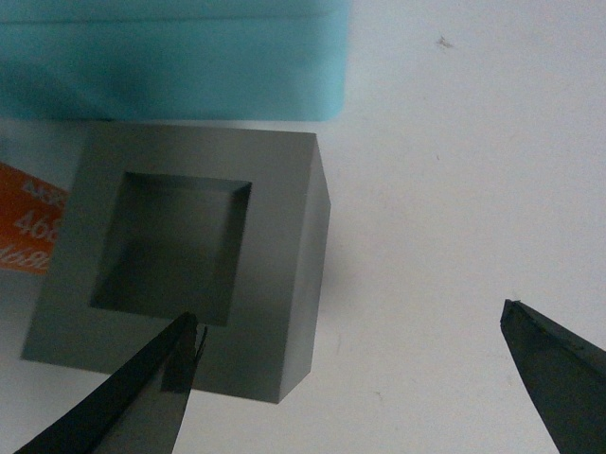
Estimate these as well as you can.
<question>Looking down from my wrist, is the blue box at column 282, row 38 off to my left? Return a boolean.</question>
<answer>True</answer>
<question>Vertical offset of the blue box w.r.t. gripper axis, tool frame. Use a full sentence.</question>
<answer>To bring the jaws onto the blue box vertically in the wrist view, the gripper should travel 6.2 centimetres up.</answer>
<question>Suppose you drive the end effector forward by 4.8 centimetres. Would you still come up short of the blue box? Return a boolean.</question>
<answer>True</answer>
